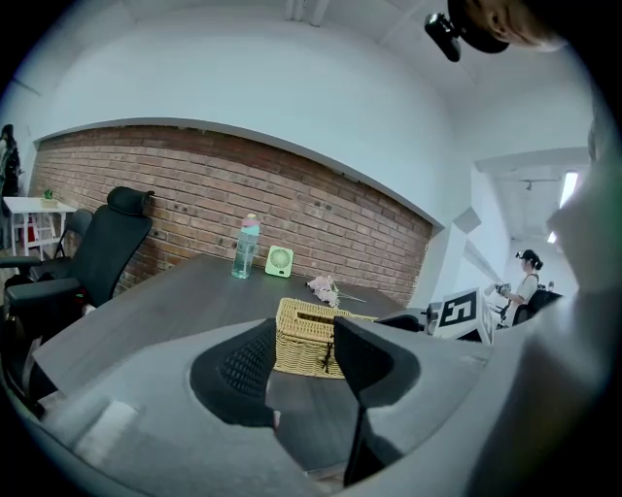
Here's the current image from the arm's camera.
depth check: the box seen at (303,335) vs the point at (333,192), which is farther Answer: The point at (333,192).
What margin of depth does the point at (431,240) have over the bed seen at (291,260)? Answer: Can't see any bed.
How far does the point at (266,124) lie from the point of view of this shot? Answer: 59.4cm.
